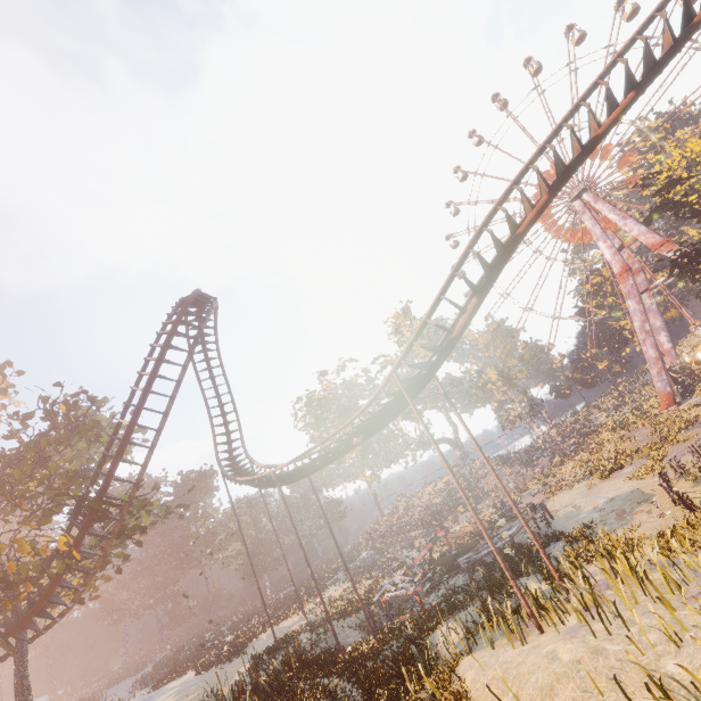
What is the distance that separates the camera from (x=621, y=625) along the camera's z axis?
28.6ft

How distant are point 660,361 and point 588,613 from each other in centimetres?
4209

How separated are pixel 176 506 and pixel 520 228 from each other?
27584mm

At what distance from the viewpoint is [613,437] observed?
126ft

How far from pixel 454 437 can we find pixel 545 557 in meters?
51.3

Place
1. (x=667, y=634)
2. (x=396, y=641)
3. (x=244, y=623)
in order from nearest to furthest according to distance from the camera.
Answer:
(x=667, y=634)
(x=396, y=641)
(x=244, y=623)

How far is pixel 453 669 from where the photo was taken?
11.4 metres

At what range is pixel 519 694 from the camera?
8.88m

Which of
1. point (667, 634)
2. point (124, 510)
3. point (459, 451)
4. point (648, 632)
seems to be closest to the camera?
point (667, 634)

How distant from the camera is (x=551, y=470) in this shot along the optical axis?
40487 mm

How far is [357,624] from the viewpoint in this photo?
877 inches

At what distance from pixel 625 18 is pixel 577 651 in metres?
63.4

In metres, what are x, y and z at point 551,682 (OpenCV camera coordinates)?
(4.64, 7.65, 8.34)

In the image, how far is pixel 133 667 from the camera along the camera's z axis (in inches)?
2349

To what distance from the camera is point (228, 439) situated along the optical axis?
101 ft

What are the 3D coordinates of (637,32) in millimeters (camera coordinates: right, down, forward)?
(9852, -10897, 12349)

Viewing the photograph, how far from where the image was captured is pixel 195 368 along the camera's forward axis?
100 ft

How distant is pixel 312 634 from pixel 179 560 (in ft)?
166

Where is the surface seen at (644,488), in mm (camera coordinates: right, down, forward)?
(15853, 7447, 19402)

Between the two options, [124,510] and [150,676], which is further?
[150,676]

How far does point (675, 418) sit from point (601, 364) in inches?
755

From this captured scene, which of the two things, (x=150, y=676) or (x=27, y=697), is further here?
(x=150, y=676)

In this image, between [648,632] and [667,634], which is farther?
[648,632]
